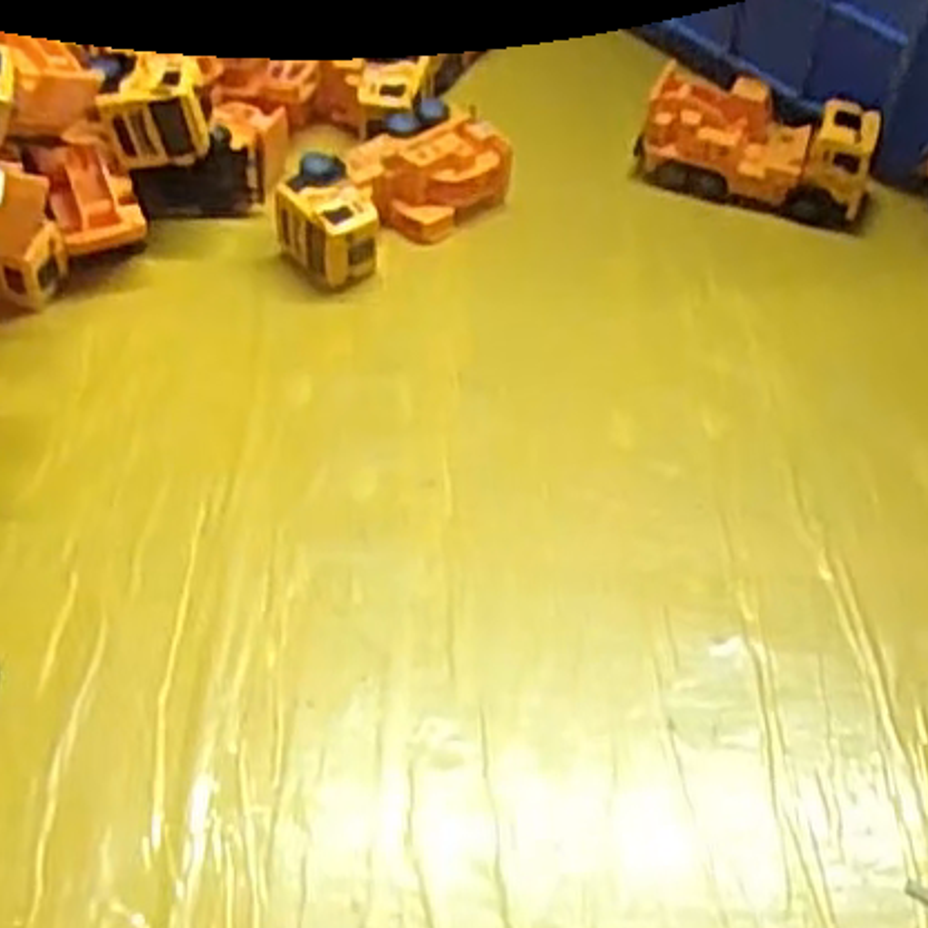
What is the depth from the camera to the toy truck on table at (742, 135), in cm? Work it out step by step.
Opposite edges: (644, 116), (872, 172)
Physical span parallel to the image plane ≈ 10.8 cm
Span in the image = √((872 - 644)² + (172 - 116)²) = 235 px
Focal length ≈ 1250 px
Depth = focal length · physical span / span in the image = 1250 · 10.8 / 235 = 57.4 cm
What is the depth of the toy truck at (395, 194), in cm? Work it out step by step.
Opposite edges: (278, 249), (499, 131)
Physical span parallel to the image plane ≈ 11.0 cm
Span in the image = √((499 - 278)² + (249 - 131)²) = 251 px
Depth = focal length · physical span / span in the image = 1250 · 11.0 / 251 = 54.8 cm
